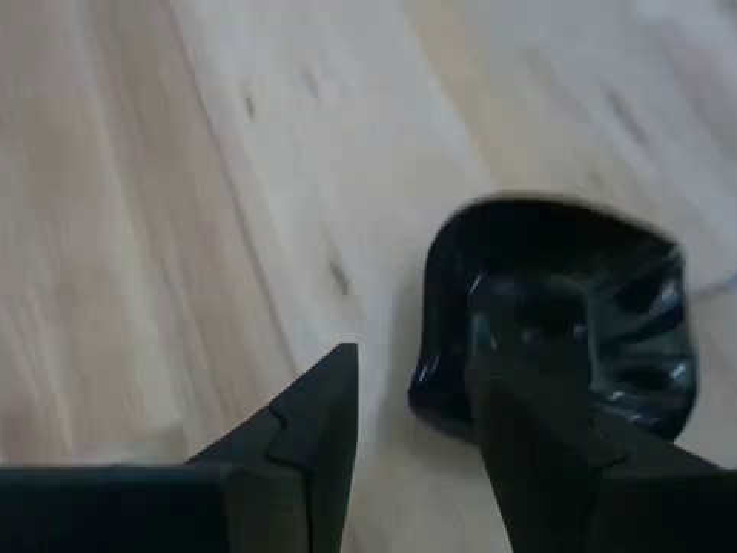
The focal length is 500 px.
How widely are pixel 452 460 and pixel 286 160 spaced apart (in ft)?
0.381

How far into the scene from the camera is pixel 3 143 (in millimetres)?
158

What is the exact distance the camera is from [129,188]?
16.3 centimetres

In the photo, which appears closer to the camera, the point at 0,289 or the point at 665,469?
the point at 665,469

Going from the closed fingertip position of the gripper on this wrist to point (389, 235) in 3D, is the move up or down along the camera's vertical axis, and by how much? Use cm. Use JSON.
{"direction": "up", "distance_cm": 3.3}

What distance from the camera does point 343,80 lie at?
20.0cm

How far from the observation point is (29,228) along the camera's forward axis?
15.1 centimetres

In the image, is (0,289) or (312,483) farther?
(0,289)

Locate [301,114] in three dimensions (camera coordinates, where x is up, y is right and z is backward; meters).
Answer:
(0.061, -0.025, -0.189)

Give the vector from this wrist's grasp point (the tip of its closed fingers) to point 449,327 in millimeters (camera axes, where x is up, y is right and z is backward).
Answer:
(4, 14, -41)

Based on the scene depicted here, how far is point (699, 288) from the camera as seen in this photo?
20.3cm

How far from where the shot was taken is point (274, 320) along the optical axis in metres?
0.158

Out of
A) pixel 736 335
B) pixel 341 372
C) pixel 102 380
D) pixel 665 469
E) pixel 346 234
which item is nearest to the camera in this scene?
pixel 665 469

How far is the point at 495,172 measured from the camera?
0.201 m

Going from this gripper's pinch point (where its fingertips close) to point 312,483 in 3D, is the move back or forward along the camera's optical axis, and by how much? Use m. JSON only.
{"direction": "back", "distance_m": 0.048}

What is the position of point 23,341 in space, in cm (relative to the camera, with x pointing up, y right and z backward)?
(-1.8, -9.7, -14.0)

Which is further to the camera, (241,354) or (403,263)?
(403,263)

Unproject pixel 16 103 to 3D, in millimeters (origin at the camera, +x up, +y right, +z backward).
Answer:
(57, -117, -164)

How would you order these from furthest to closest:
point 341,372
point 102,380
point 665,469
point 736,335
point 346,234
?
point 736,335
point 346,234
point 102,380
point 341,372
point 665,469

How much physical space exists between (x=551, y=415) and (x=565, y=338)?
0.308 feet

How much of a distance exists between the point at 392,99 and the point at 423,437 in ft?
0.428

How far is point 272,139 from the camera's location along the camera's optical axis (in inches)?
7.18

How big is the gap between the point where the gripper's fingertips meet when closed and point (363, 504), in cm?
6.0

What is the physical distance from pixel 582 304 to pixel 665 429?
0.044 metres

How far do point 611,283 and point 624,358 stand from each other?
25mm

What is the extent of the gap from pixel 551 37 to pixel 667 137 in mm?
72

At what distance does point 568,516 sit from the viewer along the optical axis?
0.213 feet
